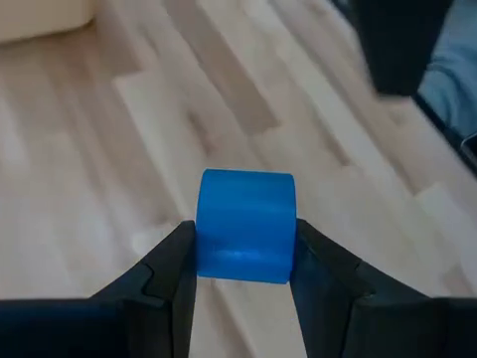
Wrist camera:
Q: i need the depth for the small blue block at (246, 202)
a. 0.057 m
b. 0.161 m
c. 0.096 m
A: c
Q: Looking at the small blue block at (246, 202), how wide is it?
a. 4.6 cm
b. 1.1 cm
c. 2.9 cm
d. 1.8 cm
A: c
